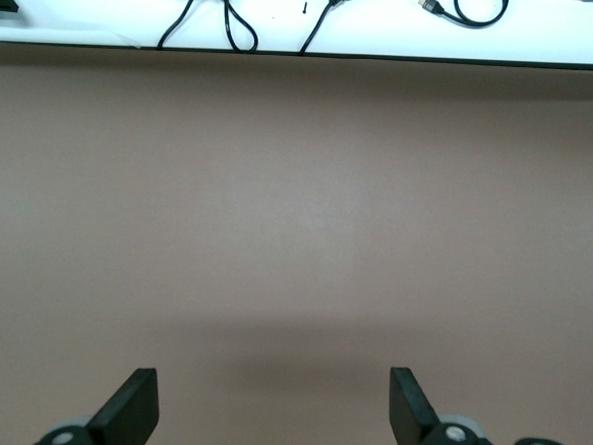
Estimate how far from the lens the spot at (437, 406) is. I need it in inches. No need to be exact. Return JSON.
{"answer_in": 21}
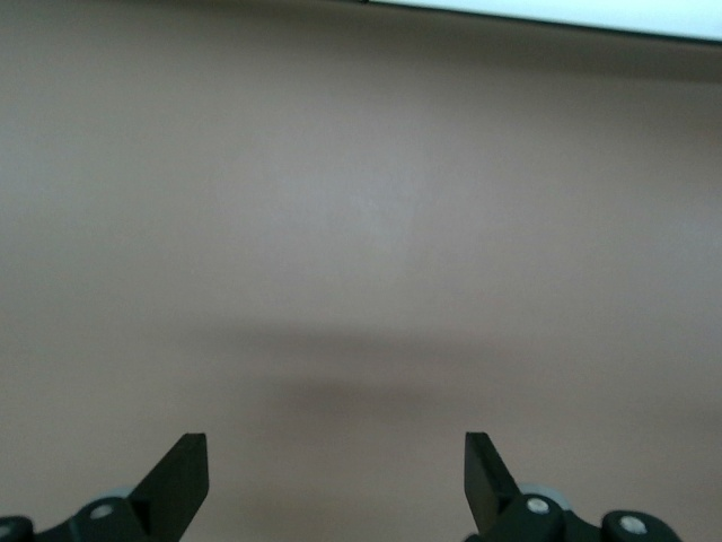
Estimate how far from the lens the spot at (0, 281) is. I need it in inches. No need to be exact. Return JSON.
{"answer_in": 22}
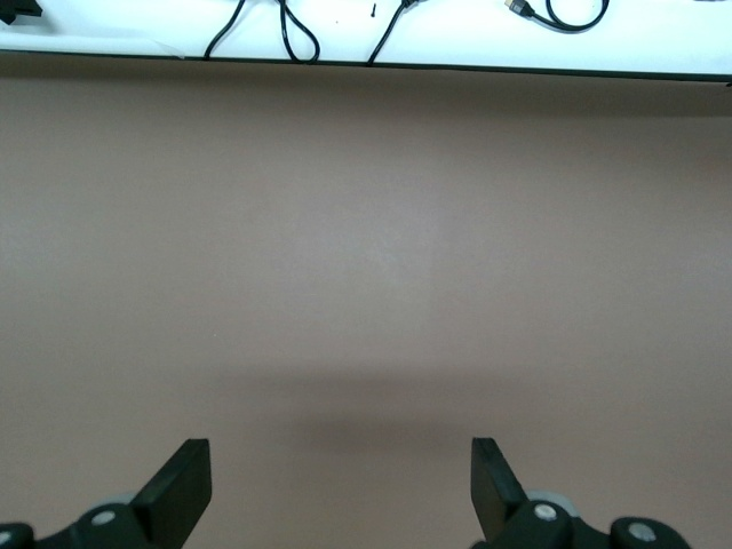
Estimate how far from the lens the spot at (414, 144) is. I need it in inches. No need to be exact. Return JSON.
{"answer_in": 22}
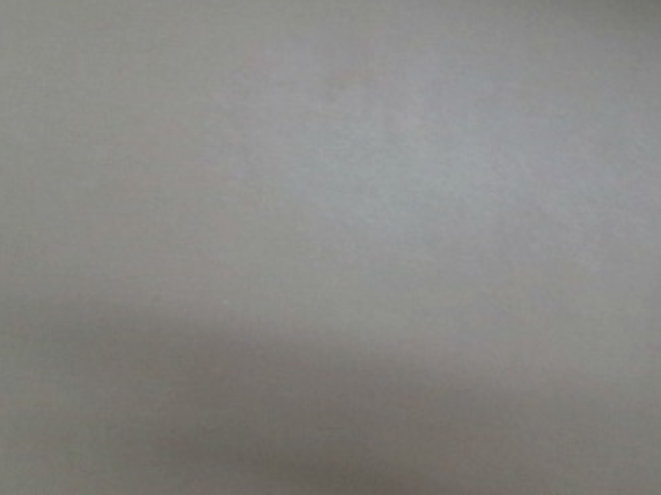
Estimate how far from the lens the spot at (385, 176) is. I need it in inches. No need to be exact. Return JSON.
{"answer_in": 20}
